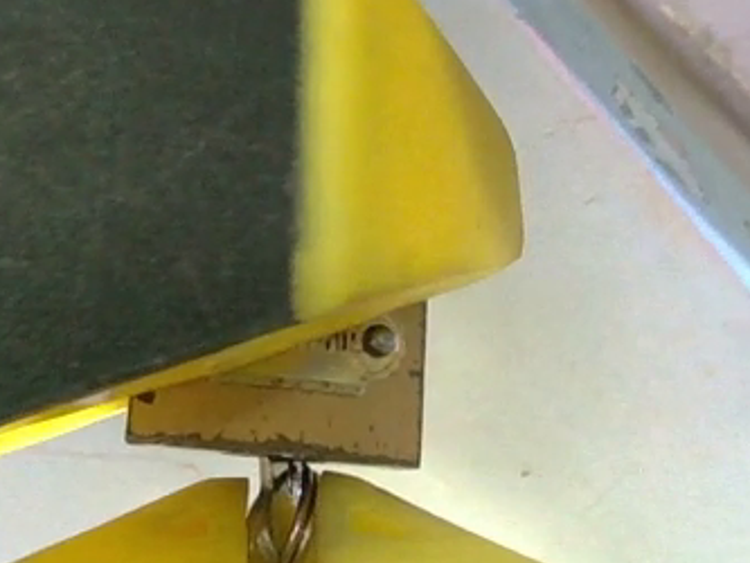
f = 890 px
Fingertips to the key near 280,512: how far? 0.007 metres
